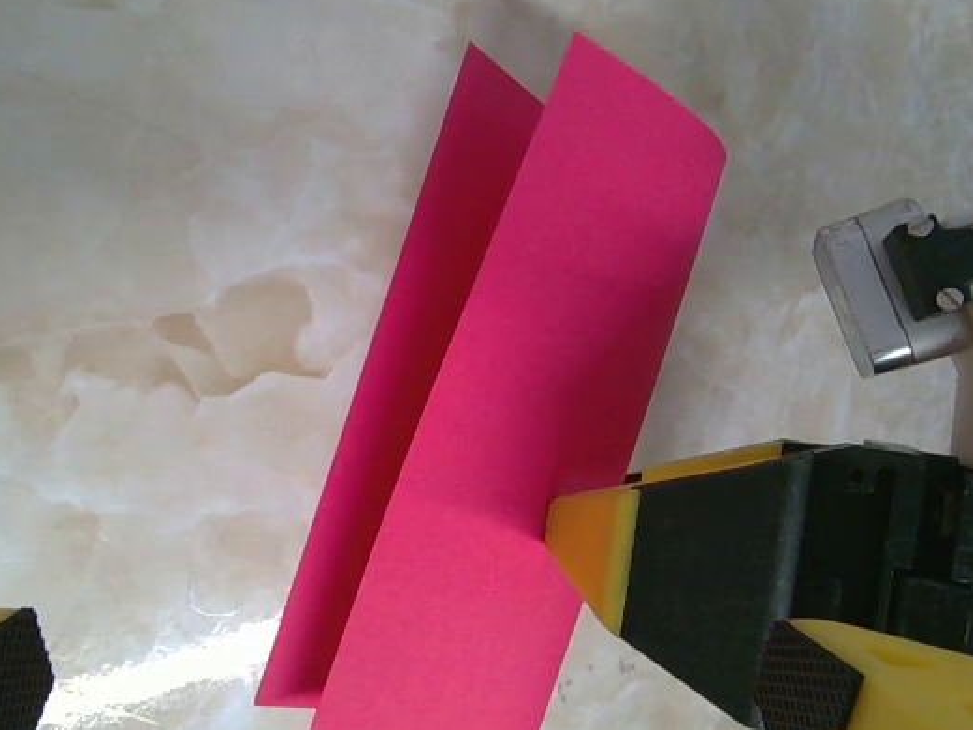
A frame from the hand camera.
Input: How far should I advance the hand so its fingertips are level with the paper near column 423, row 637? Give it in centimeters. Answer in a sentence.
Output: Along the gripper's pointing direction, the paper near column 423, row 637 lies ahead of the fingertips by 7.8 centimeters.
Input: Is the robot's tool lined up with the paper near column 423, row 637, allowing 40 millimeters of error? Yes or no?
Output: no
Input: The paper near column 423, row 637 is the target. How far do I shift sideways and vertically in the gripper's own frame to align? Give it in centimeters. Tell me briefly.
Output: Go 0.6 centimeters right and 7.6 centimeters down.
